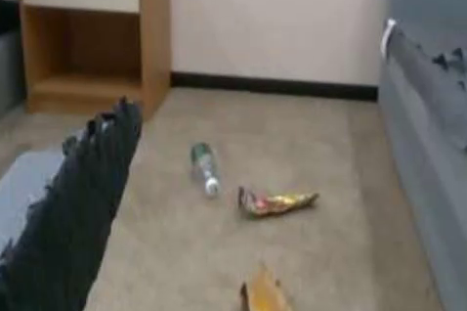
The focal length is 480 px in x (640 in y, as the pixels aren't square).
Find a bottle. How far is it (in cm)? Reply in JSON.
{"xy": [200, 155], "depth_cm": 128.0}
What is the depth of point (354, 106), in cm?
184.8
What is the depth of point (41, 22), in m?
1.601
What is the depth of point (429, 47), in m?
1.174
